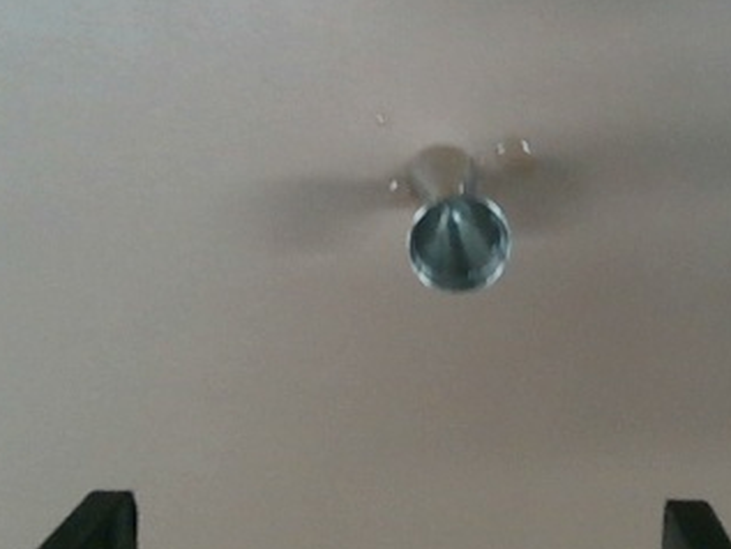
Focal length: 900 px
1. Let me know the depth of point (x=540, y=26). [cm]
48.8 centimeters.
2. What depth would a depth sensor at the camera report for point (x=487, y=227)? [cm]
Roughly 41.5 centimeters.
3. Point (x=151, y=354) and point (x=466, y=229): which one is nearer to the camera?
Point (x=466, y=229) sits closer.
